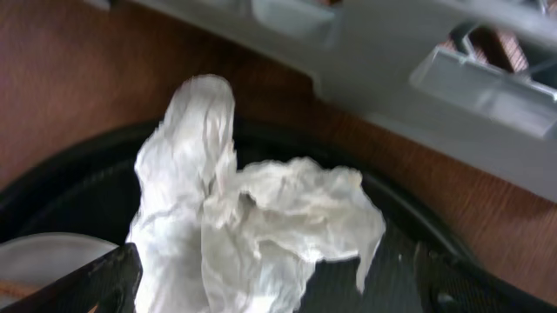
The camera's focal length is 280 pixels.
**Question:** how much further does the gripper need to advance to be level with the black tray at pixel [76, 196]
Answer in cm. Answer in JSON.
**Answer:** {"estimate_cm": 8.4}

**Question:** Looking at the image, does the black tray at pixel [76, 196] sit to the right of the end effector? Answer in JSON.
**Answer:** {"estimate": false}

